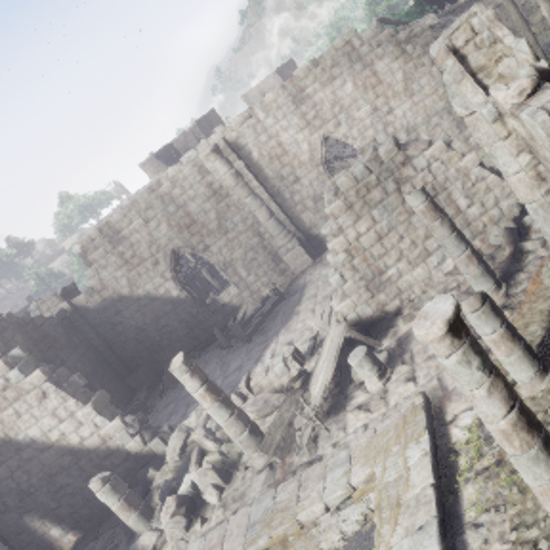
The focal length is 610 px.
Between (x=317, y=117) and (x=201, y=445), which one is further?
(x=317, y=117)

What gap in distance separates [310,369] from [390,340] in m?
3.10

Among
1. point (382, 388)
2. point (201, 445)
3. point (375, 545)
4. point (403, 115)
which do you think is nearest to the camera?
point (375, 545)

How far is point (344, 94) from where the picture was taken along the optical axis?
966 inches

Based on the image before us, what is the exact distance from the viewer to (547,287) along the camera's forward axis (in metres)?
12.8

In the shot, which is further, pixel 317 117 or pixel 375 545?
pixel 317 117

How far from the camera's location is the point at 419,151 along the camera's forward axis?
15.7 m

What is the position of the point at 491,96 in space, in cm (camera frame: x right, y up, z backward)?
(364, 298, -954)

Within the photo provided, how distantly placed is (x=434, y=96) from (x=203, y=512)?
664 inches

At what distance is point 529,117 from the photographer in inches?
296

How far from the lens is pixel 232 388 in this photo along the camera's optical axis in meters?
22.4

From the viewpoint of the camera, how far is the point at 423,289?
17209mm

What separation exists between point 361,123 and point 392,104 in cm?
152

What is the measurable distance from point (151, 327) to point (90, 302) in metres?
2.83

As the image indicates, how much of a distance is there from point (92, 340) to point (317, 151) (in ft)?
42.9

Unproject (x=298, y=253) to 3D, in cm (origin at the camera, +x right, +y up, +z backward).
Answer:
(114, 105, -2684)

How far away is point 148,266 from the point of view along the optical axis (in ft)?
94.3

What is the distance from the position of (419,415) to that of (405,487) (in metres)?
1.71

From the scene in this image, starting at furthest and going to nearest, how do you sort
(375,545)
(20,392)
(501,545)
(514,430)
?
1. (20,392)
2. (375,545)
3. (501,545)
4. (514,430)

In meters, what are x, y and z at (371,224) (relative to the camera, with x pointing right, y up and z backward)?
(2.66, 1.40, -16.63)

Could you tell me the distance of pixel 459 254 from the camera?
44.4 feet

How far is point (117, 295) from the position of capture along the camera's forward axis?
29.5 metres

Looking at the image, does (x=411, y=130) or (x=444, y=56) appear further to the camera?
(x=411, y=130)
